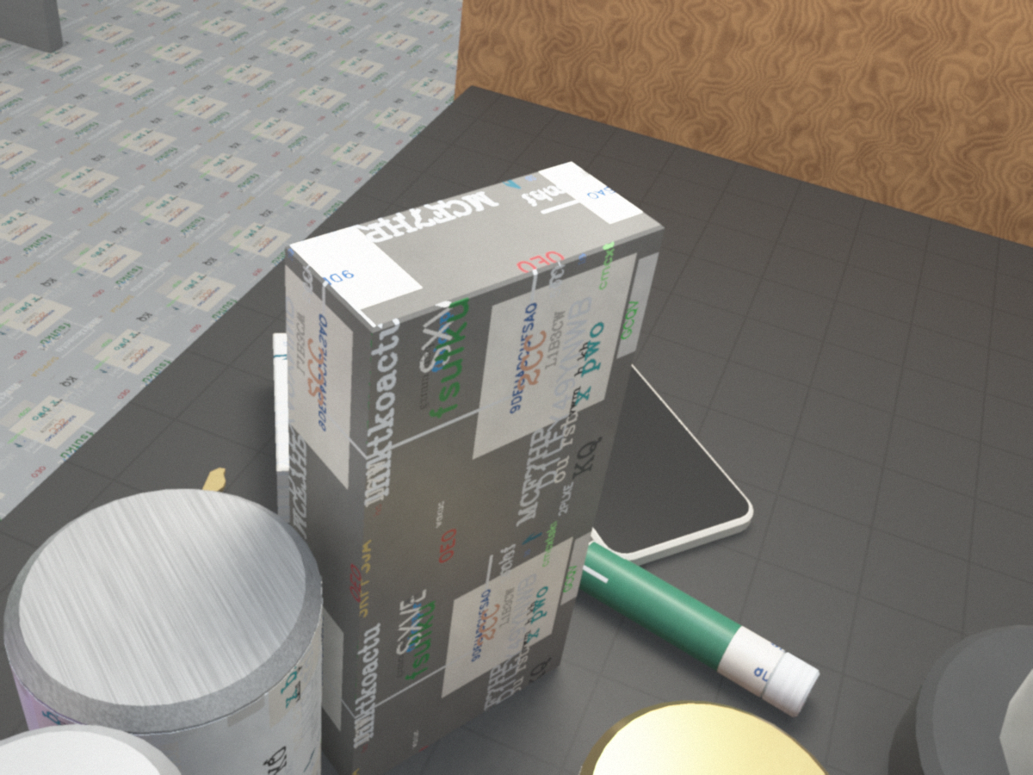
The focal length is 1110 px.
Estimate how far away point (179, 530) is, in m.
0.282
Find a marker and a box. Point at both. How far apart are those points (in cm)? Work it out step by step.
Marker: pixel (698, 629), depth ~ 39.7 cm
Box: pixel (455, 443), depth ~ 27.6 cm
Difference across the image ~ 10.8 cm
Depth difference = 39.7 - 27.6 = 12.1 cm
Distance = sqrt(difference across the image**2 + depth difference**2) = sqrt(10.8**2 + 12.1**2) = 16.2 cm
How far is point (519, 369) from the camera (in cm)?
27.5
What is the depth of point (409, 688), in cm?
33.5
